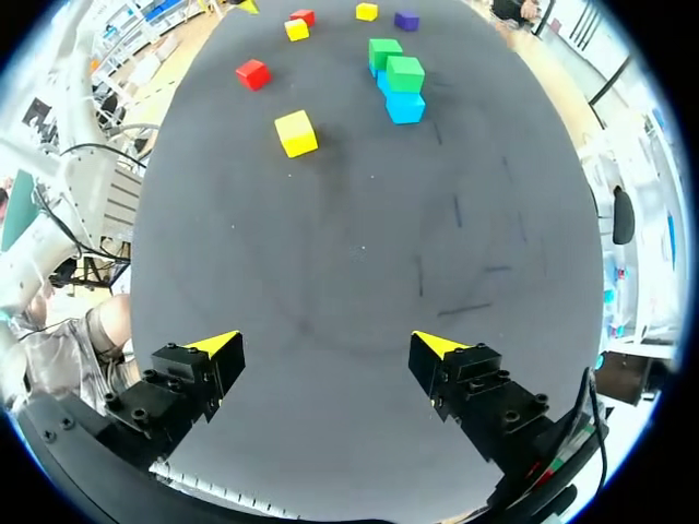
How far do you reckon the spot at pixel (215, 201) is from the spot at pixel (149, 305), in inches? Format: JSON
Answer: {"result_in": 6.0}
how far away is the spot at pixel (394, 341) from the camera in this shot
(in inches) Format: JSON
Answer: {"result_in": 7.2}
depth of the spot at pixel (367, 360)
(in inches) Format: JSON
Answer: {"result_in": 7.2}
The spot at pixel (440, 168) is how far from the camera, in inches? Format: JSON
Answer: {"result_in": 7.8}
